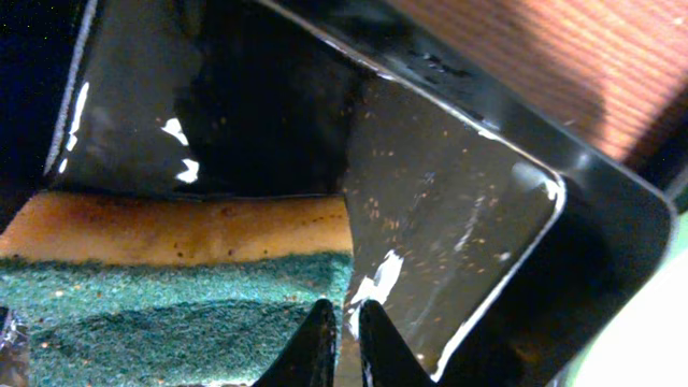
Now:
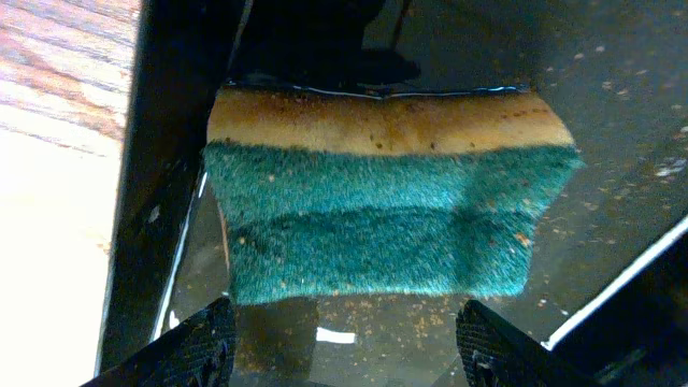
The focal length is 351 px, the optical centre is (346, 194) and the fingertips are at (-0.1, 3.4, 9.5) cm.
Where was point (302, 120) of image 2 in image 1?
[109, 230]
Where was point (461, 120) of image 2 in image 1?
[265, 226]
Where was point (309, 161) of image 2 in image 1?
[100, 275]
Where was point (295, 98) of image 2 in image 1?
[111, 205]
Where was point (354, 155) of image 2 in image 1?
[151, 265]
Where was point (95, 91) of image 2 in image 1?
out of view
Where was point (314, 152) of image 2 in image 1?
[108, 265]
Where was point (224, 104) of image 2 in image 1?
[27, 217]
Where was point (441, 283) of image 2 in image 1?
[254, 370]
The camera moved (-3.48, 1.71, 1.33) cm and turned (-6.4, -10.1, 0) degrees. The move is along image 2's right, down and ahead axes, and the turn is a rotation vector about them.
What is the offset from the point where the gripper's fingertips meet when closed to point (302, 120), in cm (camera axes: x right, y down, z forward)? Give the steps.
In image 1: (109, 230)
Lens distortion: small
Corrected for the turn = (109, 230) rotated by (6.4, 10.1, 0) degrees = (191, 189)
Disparity in x = 191 - 302 = -111 px
Pixels from centre = 191 - 346 = -155 px
Depth = (focal length × move right - pixels from centre × move ahead) / disparity = (351 × (-3.48) - (-155) × 1.33) / (-111) = (-1221.48 - (-206.15)) / (-111) = -1015.33 / (-111) = 9.1 cm
Right of the camera = (x - centre x) × depth / focal length = (302 - 346) × 9.1 / 351 = -1.1 cm
Down from the camera = (y - centre y) × depth / focal length = (120 - 194) × 9.1 / 351 = -1.9 cm
Offset = (right, down, depth) - fingertips = (-1.1, -1.9, 9.1) - (-0.1, 3.4, 9.5) = (-1.0, -5.3, -0.4) cm
Is that point where the fingertips would close? no
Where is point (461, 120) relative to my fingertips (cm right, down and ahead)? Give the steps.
In image 1: (265, 226)
Lens distortion: small
Corrected for the turn = (265, 226) rotated by (6.4, 10.1, 0) degrees = (328, 186)
Disparity in x = 328 - 461 = -133 px
Pixels from centre = 328 - 346 = -18 px
Depth = (focal length × move right - pixels from centre × move ahead) / disparity = (351 × (-3.48) - (-18) × 1.33) / (-133) = (-1221.48 - (-23.94)) / (-133) = -1197.54 / (-133) = 9.0 cm
Right of the camera = (x - centre x) × depth / focal length = (461 - 346) × 9.0 / 351 = 2.9 cm
Down from the camera = (y - centre y) × depth / focal length = (120 - 194) × 9.0 / 351 = -1.9 cm
Offset = (right, down, depth) - fingertips = (2.9, -1.9, 9.0) - (-0.1, 3.4, 9.5) = (3.0, -5.3, -0.5) cm
Is that point where the fingertips would close? no
